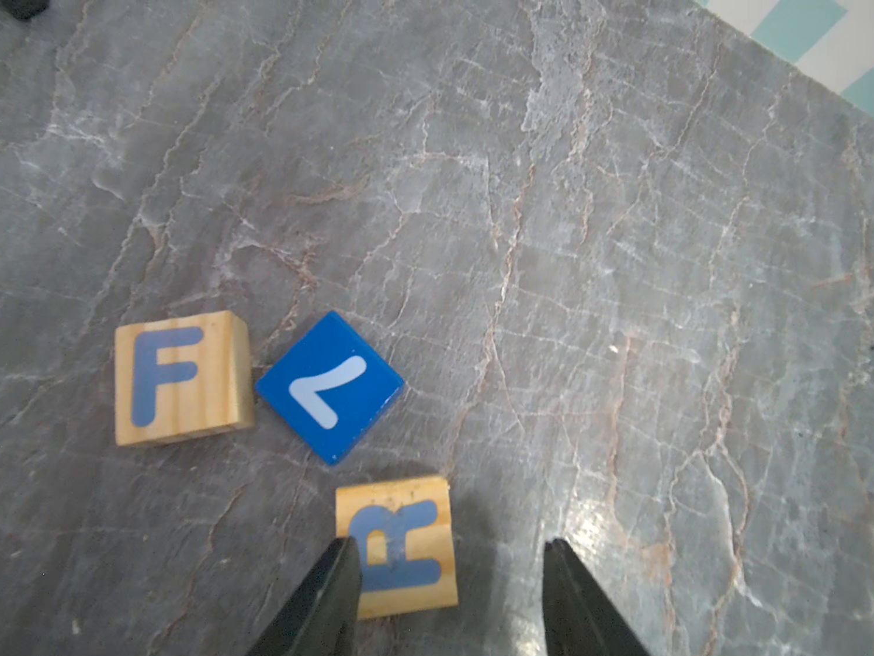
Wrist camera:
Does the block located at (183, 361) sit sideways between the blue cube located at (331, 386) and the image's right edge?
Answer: no
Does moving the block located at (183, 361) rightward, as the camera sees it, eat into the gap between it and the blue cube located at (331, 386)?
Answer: yes
